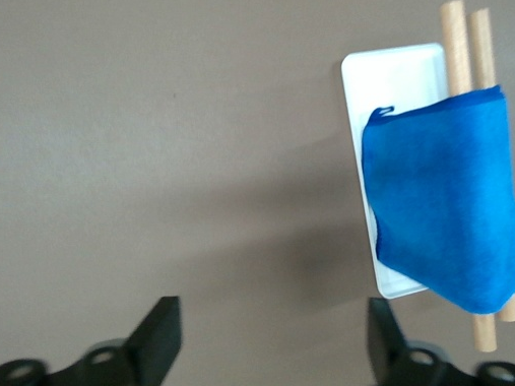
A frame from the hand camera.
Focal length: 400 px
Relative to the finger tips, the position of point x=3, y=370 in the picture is lower.
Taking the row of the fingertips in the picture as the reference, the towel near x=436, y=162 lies above it.
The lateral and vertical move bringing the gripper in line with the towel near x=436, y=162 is 108 millimeters to the right and 64 millimeters up.
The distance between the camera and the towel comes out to 280 millimeters.
